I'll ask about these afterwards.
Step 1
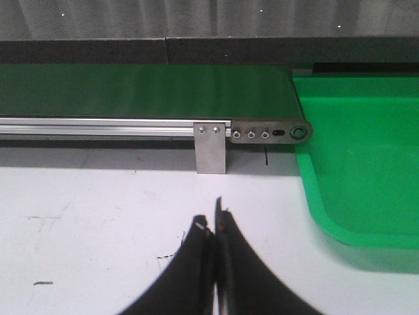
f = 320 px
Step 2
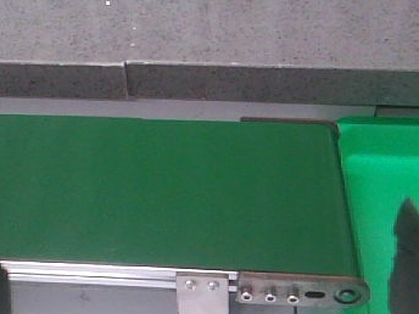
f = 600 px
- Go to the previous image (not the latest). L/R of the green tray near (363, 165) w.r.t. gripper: Right
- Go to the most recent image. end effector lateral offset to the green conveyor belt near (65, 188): 3.6 in left
